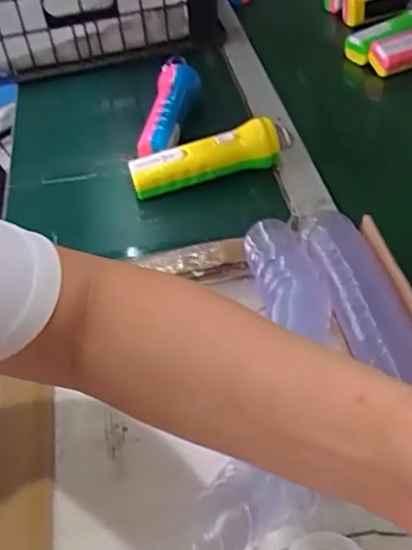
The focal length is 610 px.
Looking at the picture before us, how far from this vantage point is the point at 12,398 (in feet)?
1.544

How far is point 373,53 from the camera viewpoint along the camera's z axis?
2.673 ft

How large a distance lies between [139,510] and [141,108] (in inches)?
23.15

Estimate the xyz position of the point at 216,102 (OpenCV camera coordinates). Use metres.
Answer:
(0.012, -0.217, 0.777)

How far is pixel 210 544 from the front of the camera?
382 millimetres

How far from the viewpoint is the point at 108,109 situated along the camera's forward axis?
85.4 cm

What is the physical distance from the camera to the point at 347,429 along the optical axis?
214mm

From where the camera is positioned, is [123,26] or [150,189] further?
[123,26]

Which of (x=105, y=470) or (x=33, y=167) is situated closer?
(x=105, y=470)

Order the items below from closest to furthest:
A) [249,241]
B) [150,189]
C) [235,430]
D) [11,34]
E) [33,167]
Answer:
[235,430] < [249,241] < [150,189] < [33,167] < [11,34]

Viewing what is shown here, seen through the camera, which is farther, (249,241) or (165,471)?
(249,241)

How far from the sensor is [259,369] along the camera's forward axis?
9.86 inches

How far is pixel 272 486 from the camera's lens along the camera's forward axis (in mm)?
387

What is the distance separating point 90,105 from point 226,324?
658 mm

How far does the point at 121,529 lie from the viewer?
399 millimetres

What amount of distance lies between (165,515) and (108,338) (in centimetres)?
16.0

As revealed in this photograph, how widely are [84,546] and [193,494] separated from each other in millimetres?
79

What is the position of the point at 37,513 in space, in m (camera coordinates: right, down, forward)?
(-0.116, 0.165, 0.410)

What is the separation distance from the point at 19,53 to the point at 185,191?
378 millimetres

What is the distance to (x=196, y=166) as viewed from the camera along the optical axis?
2.124 feet

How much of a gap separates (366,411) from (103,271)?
16.5 cm

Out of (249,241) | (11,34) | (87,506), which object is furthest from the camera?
(11,34)

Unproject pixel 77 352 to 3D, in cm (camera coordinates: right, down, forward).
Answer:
(-6.8, 4.1, 31.5)
